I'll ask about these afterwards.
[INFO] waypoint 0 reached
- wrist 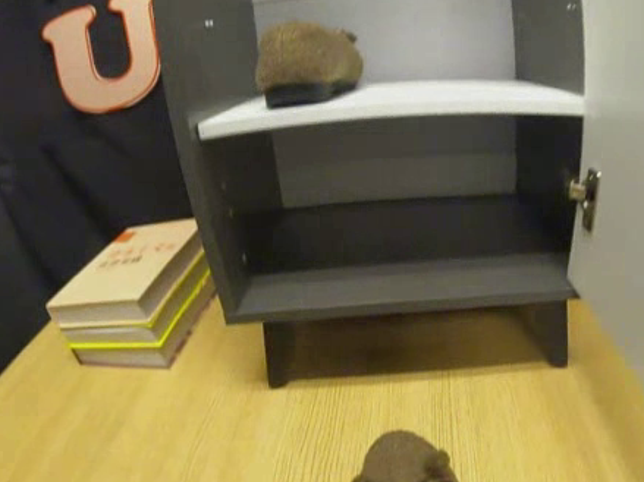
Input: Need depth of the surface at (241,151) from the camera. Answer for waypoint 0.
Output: 0.529 m
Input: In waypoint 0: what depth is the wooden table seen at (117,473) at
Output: 0.412 m
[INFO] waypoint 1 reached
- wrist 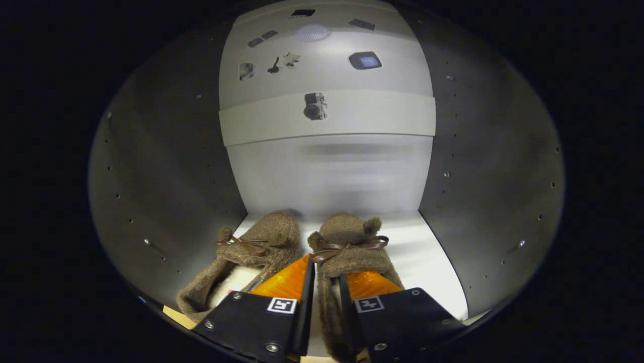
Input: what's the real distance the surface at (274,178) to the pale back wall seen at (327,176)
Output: 0.089 m
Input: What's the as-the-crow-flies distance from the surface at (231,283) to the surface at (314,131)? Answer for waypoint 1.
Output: 0.237 m
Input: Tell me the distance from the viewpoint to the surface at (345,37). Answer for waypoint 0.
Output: 0.425 m
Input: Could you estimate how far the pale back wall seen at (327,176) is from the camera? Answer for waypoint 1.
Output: 0.257 m
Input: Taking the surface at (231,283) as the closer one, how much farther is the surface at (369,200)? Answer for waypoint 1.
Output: 0.165 m
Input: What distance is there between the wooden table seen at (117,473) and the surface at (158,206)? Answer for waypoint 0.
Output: 0.659 m
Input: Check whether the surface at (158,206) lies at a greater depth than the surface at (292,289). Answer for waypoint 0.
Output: yes
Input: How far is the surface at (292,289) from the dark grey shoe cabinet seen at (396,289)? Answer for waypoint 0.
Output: 0.107 m
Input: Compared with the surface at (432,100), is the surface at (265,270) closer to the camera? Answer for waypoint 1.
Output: yes
